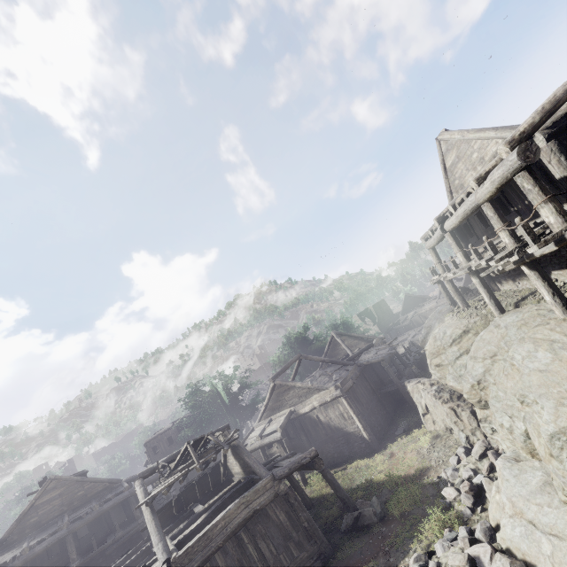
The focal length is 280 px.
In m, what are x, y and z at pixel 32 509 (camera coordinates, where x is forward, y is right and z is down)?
(21.98, -19.48, 17.55)

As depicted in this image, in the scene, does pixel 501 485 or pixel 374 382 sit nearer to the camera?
pixel 501 485

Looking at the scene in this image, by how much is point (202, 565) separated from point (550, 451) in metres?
11.7

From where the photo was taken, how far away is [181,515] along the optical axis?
1747cm

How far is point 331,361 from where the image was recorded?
25.5 meters

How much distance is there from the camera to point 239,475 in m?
16.3

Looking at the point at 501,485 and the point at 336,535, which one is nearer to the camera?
the point at 501,485

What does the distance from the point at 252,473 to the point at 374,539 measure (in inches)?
237

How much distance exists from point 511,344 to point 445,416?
18.0 feet

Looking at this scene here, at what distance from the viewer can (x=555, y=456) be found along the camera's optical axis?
677cm

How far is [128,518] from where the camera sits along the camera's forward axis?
24.0 meters

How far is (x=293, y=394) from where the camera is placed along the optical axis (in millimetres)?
22422

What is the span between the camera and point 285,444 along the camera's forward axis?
799 inches

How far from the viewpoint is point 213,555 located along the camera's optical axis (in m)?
10.5

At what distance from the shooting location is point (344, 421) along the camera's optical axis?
2023 centimetres

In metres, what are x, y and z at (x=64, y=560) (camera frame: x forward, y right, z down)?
(21.09, -16.31, 20.60)

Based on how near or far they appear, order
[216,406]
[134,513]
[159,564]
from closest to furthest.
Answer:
[159,564] → [134,513] → [216,406]

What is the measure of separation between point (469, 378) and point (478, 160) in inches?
378

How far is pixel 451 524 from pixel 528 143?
12036 millimetres

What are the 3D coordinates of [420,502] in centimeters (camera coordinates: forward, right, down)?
(1185, 572, 917)

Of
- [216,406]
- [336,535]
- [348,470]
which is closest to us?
[336,535]

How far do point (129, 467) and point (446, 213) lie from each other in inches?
3355

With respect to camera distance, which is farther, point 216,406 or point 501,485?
point 216,406
